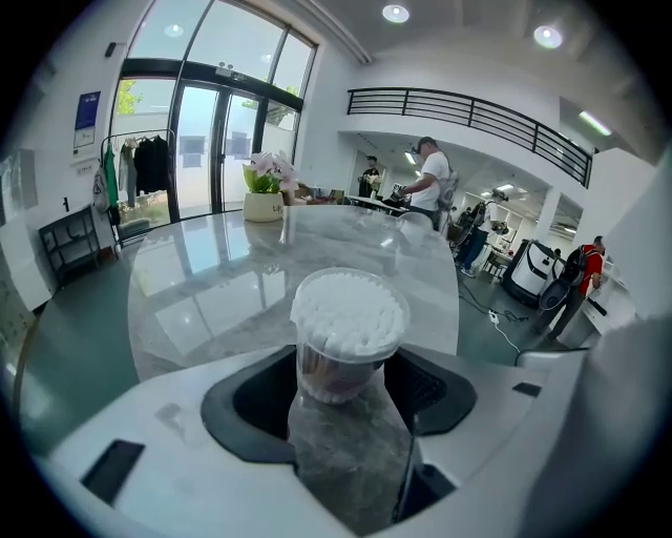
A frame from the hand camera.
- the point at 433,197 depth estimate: 1.35 metres
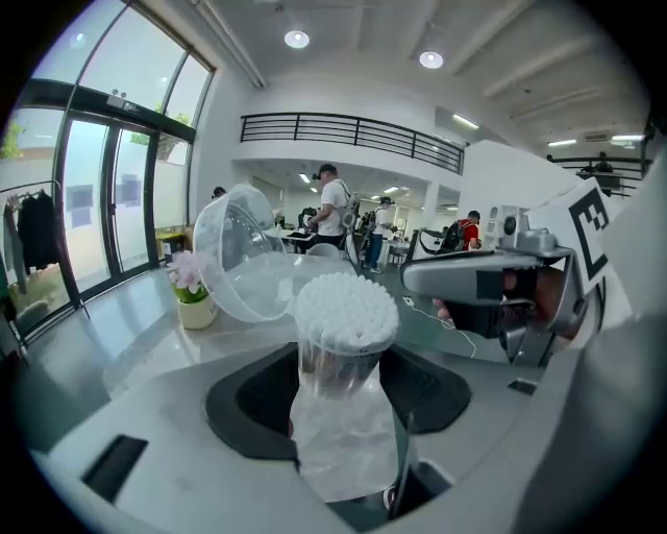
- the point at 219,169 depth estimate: 2.84 metres
